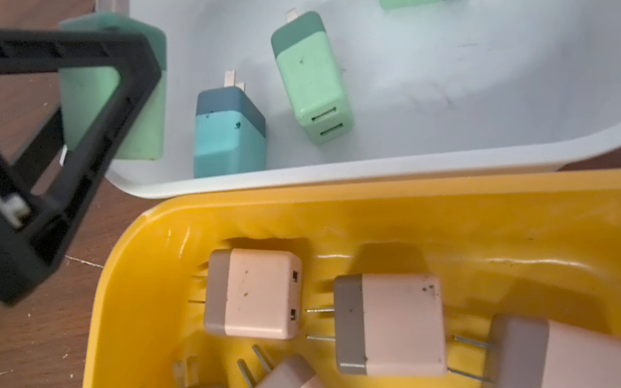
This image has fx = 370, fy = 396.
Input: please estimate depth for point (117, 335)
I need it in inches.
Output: 6.4
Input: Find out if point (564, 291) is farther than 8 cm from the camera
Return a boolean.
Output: True
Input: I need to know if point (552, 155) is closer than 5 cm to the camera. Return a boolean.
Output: False
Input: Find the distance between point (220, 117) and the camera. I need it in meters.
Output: 0.198
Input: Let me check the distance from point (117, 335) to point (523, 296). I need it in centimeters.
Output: 18.7
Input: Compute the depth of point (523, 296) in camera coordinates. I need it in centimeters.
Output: 17.3
